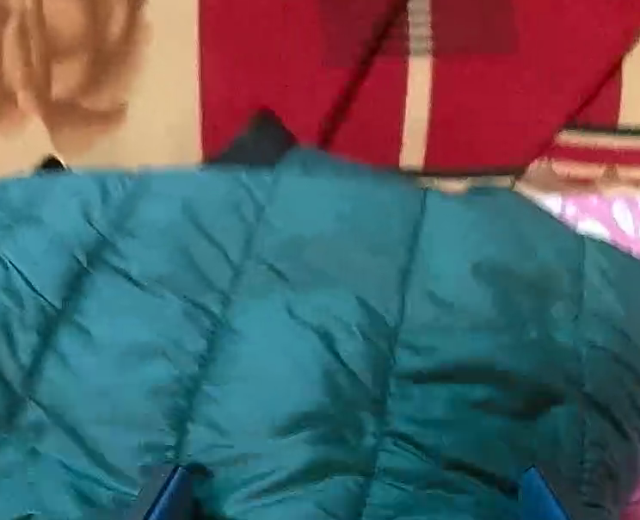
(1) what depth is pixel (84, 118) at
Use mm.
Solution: 315 millimeters from the camera.
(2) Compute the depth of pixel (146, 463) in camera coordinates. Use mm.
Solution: Looks like 111 millimeters.
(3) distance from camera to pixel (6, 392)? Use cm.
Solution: It's roughly 12.1 centimeters from the lens.
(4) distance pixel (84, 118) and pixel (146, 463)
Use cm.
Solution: Close to 27.2 centimeters.
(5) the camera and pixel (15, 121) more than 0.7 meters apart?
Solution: nope
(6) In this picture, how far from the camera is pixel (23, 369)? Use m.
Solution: Around 0.127 meters.
